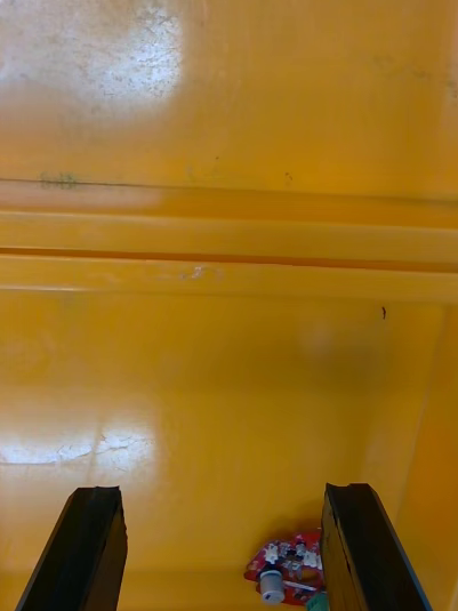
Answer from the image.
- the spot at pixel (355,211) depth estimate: 8.4 inches
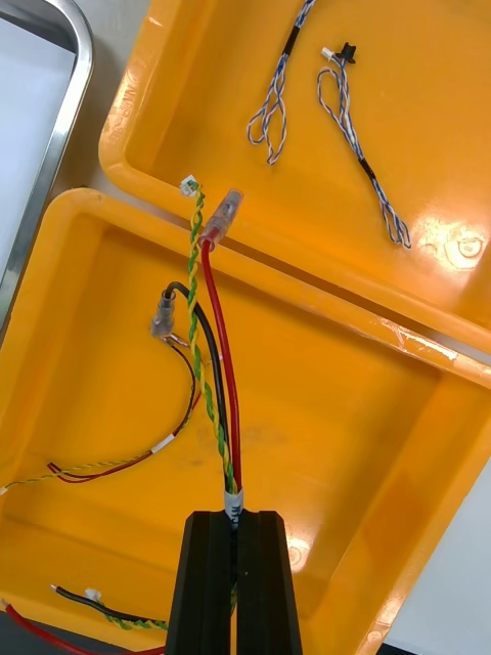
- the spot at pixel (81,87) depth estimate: 10.6 inches
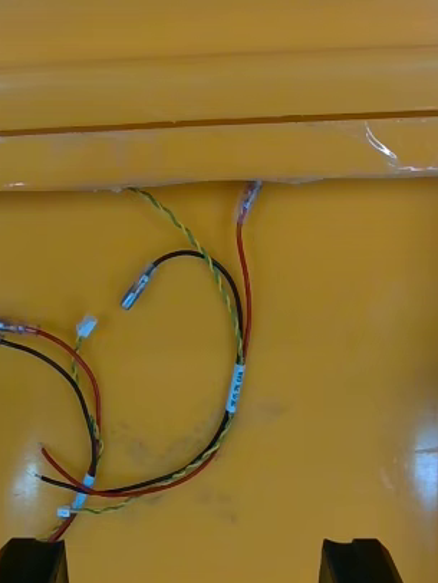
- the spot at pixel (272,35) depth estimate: 8.1 inches
